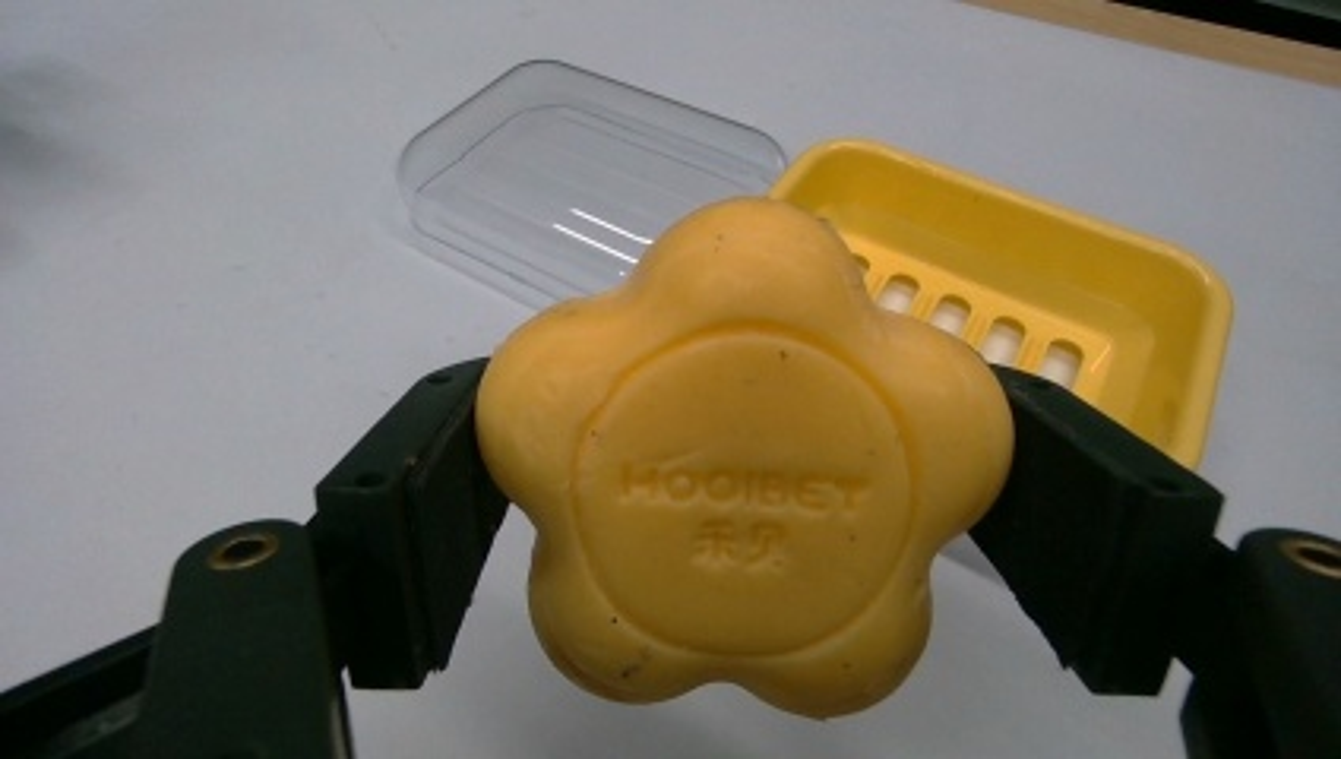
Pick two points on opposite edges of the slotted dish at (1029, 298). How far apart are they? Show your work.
Actual size ≈ 12.9 cm
Edge pixels: (804, 155), (1220, 376)
Apparent size = √((1220 − 804)² + (376 − 155)²) = 471 px
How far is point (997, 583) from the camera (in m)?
0.176
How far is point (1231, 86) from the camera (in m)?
0.310
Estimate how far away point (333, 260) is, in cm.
24.9
